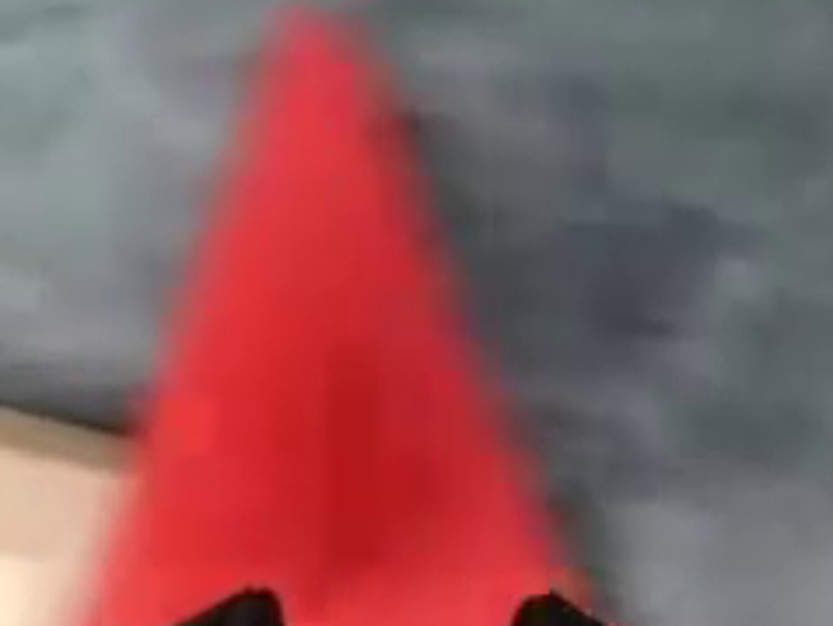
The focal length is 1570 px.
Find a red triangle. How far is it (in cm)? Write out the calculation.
Location: (323, 459)
Edges: (145, 428), (559, 560)
Apparent size = sqrt((559 - 145)**2 + (560 - 428)**2) = 435 px
Real size ~ 4.0 cm
Depth = focal length * real size / apparent size = 1570 * 4.0 / 435 = 14.4 cm
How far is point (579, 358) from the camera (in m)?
0.141
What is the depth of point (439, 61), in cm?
13.4
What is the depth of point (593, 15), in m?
0.132
